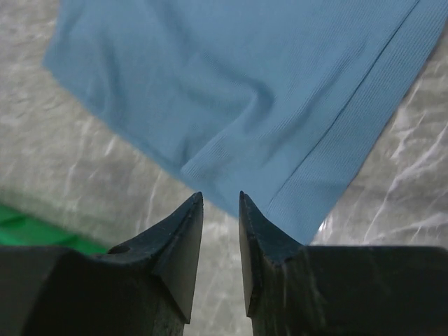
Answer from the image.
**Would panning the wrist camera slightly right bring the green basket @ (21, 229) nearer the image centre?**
no

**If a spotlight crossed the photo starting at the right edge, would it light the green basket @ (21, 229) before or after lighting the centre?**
after

